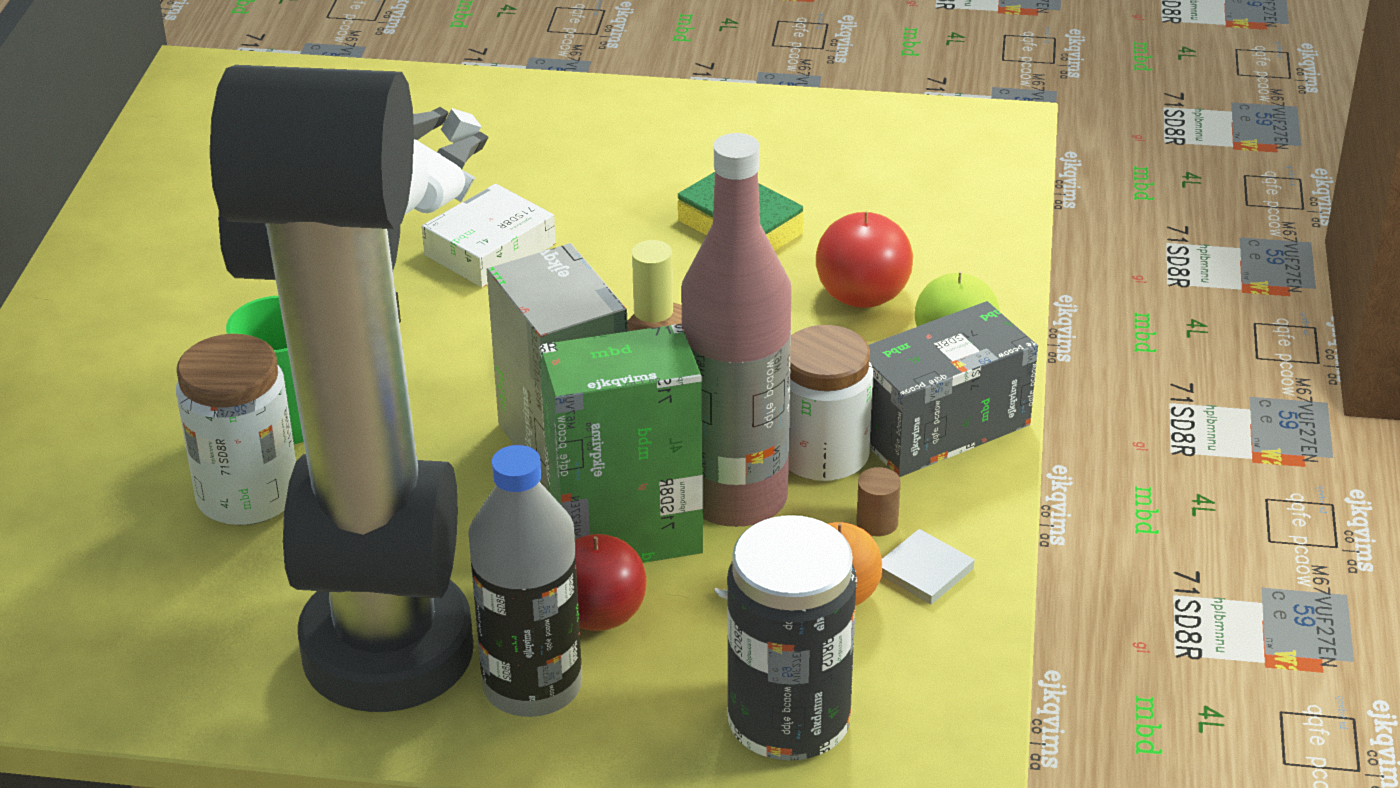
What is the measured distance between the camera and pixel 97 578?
1708mm

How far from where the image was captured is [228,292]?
1976 mm

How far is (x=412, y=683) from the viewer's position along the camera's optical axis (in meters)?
1.59

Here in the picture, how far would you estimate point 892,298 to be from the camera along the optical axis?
193.6 cm

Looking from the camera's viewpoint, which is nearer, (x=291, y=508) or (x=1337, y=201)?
(x=291, y=508)

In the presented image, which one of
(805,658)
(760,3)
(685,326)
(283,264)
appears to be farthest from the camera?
(760,3)

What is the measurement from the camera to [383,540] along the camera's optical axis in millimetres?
1529

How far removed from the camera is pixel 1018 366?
1.79 meters

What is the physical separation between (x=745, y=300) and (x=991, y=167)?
551mm

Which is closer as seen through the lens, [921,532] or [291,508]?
[291,508]

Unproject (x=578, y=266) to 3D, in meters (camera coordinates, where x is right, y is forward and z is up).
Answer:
(-0.088, 1.748, 0.092)

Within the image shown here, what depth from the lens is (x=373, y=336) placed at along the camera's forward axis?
1431mm

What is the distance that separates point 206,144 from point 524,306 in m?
0.57

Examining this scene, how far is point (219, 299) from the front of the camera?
1.97 metres

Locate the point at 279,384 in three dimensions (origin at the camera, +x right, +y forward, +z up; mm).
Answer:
(-297, 1707, 7)

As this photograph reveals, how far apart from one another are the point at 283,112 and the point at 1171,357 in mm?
1760

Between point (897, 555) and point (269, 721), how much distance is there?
450 millimetres
